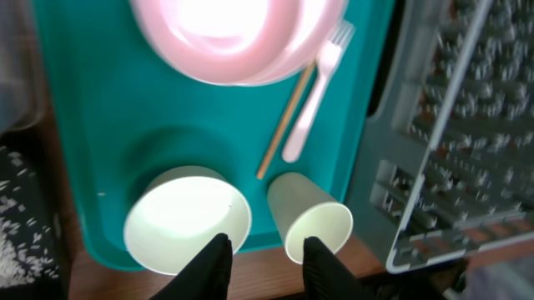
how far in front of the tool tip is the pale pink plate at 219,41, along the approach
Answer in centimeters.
18.6 cm
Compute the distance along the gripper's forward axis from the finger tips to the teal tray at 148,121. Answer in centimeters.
16.9 cm
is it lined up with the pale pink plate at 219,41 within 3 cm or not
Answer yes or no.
no
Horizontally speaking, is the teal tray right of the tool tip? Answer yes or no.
no
